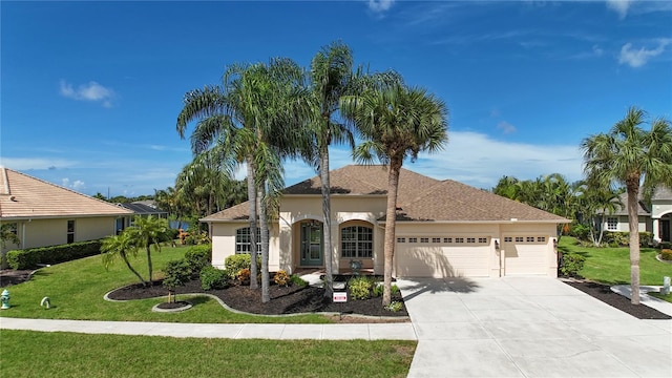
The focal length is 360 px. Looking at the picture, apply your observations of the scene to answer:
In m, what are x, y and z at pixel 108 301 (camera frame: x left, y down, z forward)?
(7.90, 3.92, 12.66)

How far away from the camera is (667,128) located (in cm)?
1173

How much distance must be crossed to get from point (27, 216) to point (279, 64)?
1762cm

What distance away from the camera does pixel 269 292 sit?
12953 millimetres

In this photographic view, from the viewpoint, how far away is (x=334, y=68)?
12.4 metres

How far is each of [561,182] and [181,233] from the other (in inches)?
1385

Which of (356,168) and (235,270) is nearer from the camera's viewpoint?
(235,270)

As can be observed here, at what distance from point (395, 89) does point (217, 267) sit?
12739 mm

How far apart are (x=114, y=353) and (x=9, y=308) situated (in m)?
6.62

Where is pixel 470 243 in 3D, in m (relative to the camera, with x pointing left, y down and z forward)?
(-6.18, 2.48, 16.69)

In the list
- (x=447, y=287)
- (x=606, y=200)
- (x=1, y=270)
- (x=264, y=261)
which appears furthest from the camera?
(x=606, y=200)

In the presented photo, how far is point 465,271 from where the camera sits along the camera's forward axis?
657 inches

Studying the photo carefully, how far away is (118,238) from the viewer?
13.4 m

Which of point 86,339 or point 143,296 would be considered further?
point 143,296

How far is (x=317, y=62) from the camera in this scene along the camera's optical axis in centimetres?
1241

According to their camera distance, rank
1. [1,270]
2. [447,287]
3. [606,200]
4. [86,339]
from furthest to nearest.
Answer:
[606,200], [1,270], [447,287], [86,339]

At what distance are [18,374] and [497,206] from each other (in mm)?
17987

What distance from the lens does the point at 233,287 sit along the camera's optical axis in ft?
47.9

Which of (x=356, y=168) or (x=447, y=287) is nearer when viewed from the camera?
(x=447, y=287)

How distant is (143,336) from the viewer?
9531 mm

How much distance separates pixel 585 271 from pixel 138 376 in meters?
20.7

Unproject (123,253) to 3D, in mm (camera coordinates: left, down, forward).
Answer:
(7859, 2387, 13469)

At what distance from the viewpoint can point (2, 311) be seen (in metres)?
11.7
